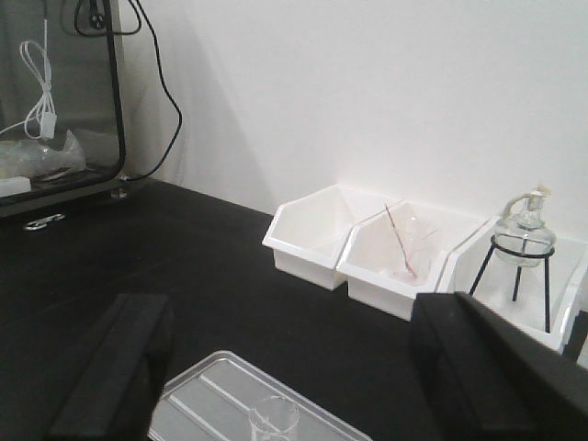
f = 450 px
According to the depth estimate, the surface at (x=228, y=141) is 112.9 cm from the camera.
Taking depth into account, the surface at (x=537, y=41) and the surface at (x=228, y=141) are 70.0 cm apart.
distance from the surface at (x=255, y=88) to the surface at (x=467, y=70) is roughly 47.0 cm
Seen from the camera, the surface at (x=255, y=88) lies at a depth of 102.9 cm.
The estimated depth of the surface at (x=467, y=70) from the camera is 73.7 cm.
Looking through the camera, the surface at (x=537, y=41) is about 66.4 cm away.
